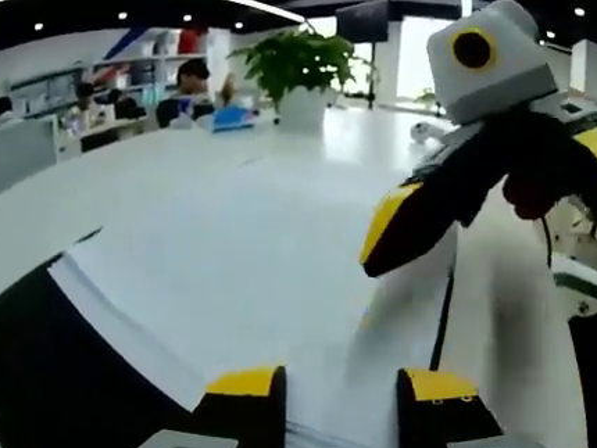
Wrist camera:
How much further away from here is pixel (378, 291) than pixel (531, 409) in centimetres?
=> 8.5 centimeters
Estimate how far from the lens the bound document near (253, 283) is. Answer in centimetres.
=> 17.8 centimeters
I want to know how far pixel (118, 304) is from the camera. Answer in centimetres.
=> 15.8 centimeters
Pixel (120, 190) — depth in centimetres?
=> 37.0 centimeters
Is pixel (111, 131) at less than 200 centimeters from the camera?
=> nope
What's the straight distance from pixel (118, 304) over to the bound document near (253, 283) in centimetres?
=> 9.1 centimeters
